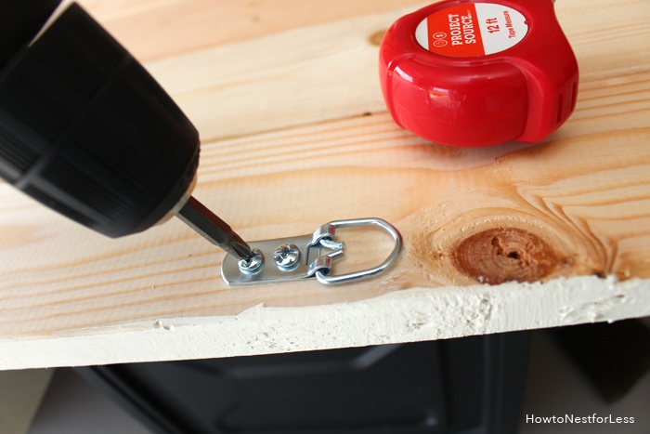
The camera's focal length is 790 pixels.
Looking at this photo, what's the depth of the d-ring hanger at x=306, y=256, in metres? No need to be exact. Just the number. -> 0.26
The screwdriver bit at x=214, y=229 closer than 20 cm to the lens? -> No.
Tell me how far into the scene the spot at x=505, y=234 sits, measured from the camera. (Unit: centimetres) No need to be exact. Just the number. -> 25
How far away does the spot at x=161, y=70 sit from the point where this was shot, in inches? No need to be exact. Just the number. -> 15
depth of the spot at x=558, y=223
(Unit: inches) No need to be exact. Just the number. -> 10
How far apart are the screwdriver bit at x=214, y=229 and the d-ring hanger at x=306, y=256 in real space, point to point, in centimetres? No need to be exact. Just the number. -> 3
